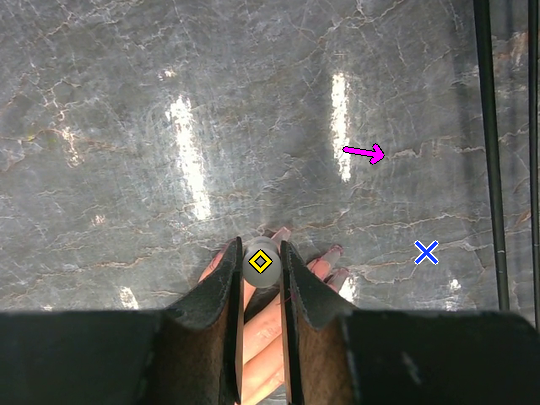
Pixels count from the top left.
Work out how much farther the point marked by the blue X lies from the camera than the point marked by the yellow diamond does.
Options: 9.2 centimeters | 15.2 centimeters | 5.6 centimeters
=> 5.6 centimeters
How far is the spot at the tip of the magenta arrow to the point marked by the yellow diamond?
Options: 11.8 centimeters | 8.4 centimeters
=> 8.4 centimeters
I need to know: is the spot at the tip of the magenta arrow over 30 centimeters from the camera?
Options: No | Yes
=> No
